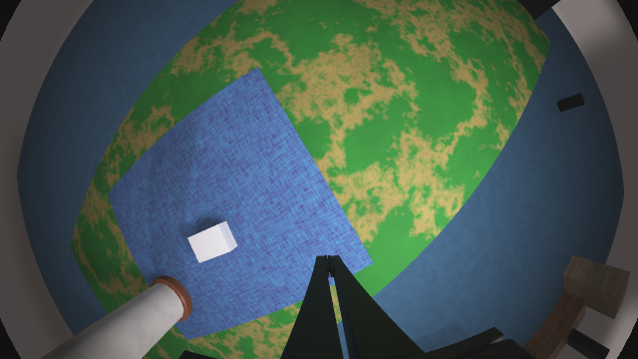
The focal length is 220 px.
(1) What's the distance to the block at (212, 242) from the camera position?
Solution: The depth is 26.5 centimeters.
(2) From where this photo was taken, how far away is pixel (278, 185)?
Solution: Approximately 29.1 centimeters.
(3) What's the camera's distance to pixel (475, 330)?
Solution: That's 104.8 centimeters.
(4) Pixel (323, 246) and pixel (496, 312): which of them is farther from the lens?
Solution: Pixel (496, 312) is further away.
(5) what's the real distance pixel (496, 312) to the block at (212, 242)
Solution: Straight line: 196.3 centimeters.
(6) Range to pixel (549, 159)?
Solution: About 104.6 centimeters.
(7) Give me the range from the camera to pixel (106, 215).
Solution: Depth: 29.7 centimeters.
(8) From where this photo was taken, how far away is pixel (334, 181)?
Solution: About 29.2 centimeters.
